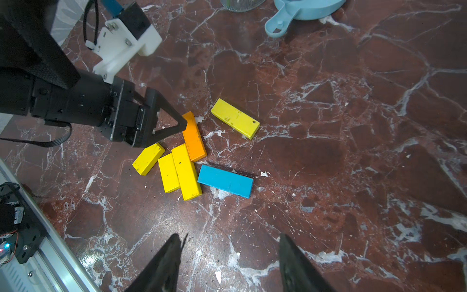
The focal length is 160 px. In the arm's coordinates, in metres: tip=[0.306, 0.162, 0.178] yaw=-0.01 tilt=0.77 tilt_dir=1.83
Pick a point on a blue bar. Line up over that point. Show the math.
Blue bar: pixel (225, 180)
Where the gripper would land: (256, 212)
Gap right in the picture ≈ -0.047 m
Gap up in the picture ≈ 0.045 m
Picture right, in the arm's axes = (cos(yaw), sin(yaw)) = (cos(-0.01), sin(-0.01)) = (1.000, -0.010)
Picture up, in the arm's axes = (-sin(yaw), cos(yaw)) = (0.010, 1.000)
Move = gap right × picture right + gap up × picture up = -0.047 × (1.000, -0.010) + 0.045 × (0.010, 1.000) = (-0.047, 0.045) m
New position = tip + move = (0.306, 0.162) + (-0.047, 0.045) = (0.259, 0.207) m
Distance to move = √((-0.047)² + 0.045²) = 0.065 m
Lined up before the move (within 0.02 m)? 0.065 ≥ 0.02, so no
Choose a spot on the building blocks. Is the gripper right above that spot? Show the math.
Building blocks: pixel (186, 171)
Where the gripper would land: (256, 212)
Gap right in the picture ≈ -0.118 m
Gap up in the picture ≈ 0.060 m
Picture right, in the arm's axes = (cos(yaw), sin(yaw)) = (cos(-0.01), sin(-0.01)) = (1.000, -0.010)
Picture up, in the arm's axes = (-sin(yaw), cos(yaw)) = (0.010, 1.000)
Move = gap right × picture right + gap up × picture up = -0.118 × (1.000, -0.010) + 0.060 × (0.010, 1.000) = (-0.117, 0.061) m
New position = tip + move = (0.306, 0.162) + (-0.117, 0.061) = (0.189, 0.223) m
Distance to move = √((-0.117)² + 0.061²) = 0.132 m
Lined up (within 0.02 m)? 0.132 ≥ 0.02, so no
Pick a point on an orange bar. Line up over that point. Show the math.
Orange bar: pixel (194, 136)
Where the gripper would land: (256, 212)
Gap right in the picture ≈ -0.106 m
Gap up in the picture ≈ 0.119 m
Picture right, in the arm's axes = (cos(yaw), sin(yaw)) = (cos(-0.01), sin(-0.01)) = (1.000, -0.010)
Picture up, in the arm's axes = (-sin(yaw), cos(yaw)) = (0.010, 1.000)
Move = gap right × picture right + gap up × picture up = -0.106 × (1.000, -0.010) + 0.119 × (0.010, 1.000) = (-0.105, 0.120) m
New position = tip + move = (0.306, 0.162) + (-0.105, 0.120) = (0.201, 0.282) m
Distance to move = √((-0.105)² + 0.120²) = 0.159 m
Lined up before the move (within 0.02 m)? 0.159 ≥ 0.02, so no
